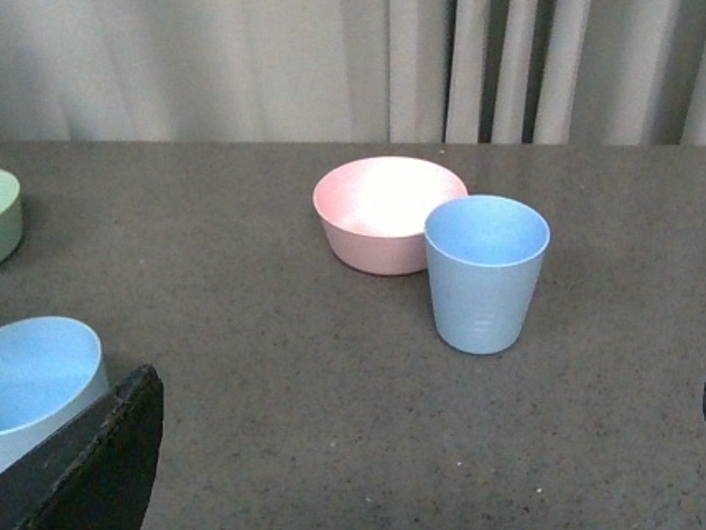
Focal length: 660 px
Prompt: In terms of distance to the camera, which is greater: the spot at pixel (83, 216) or the spot at pixel (323, 512)?
Response: The spot at pixel (83, 216)

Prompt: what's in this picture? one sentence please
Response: a pink bowl and a blue cup sit on a dark speckled surface in front of a pale curtain, with a light blue container, part of a green one and a black gripper finger at the left.

Prompt: At what distance from the camera does the spot at pixel (583, 101) appear? I need it in cm. Round it.
Response: 65cm

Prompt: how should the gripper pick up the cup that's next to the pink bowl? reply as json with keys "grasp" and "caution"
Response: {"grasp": "come down from above and pinch one side of the rim, with one finger inside and one outside", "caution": "use the side of the rim away from the bowl, and grip gently so the cup doesn't tip or bend"}

Prompt: Checking: how far is the pink bowl at (390, 209) from my camera right now? I need it in cm. Round it.
Response: 56cm

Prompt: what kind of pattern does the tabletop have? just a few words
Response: small speckles all over

Prompt: depth check: the spot at pixel (239, 476) beyond the spot at pixel (436, 318)? Write 1 for yes and 0 for no.
Response: 0

